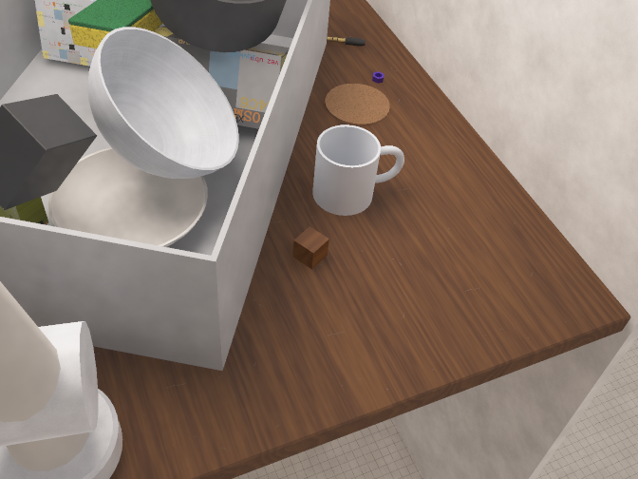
distance from camera to the bowl at (126,201)? 33.2 inches.
distance from camera to pixel (229,140)? 33.3 inches.
distance from camera to the mug at (349,182)? 32.3 inches.
distance from camera to pixel (463,387)? 29.0 inches.
distance from camera to pixel (236,65)? 34.8 inches.
distance from camera to pixel (79,67)? 39.9 inches.
Please report the distance between the lens and the cube at (310,247). 31.0 inches.
I'd like to know the distance between the cube at (310,247) and the mug at (349,182). 3.7 inches.
